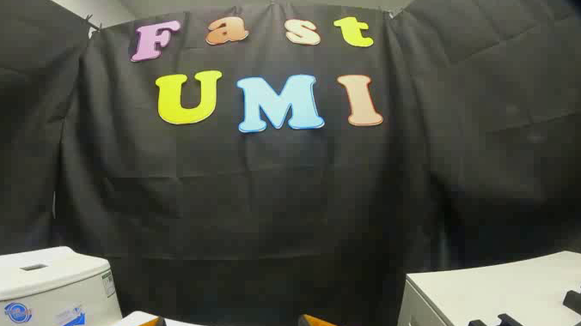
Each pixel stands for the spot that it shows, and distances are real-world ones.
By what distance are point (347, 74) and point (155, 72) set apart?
91.9cm

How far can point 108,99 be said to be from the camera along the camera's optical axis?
1.116 meters

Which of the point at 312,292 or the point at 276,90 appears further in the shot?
the point at 276,90

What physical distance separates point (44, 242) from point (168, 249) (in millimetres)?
576

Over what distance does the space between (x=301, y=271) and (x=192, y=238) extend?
1.522 ft

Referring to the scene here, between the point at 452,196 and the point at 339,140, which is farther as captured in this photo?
the point at 339,140

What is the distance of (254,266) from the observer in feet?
3.374

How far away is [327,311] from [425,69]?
1.365 m

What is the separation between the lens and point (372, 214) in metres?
1.137

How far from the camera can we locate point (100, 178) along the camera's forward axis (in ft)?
3.377

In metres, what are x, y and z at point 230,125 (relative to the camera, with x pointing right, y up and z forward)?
(-0.246, 0.186, 1.165)

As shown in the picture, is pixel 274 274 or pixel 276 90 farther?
pixel 276 90

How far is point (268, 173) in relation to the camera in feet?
3.696

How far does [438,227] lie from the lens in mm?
1071

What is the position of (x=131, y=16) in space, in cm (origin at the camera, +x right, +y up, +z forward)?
(-138.2, 169.4, 203.4)

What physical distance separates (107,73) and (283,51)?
0.891m

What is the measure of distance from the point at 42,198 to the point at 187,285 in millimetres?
782

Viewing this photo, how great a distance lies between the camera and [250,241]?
1050 mm

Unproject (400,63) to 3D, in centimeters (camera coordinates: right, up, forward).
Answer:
(58.7, 60.3, 131.1)

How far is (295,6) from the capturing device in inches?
56.58

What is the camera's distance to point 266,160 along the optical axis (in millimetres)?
1140
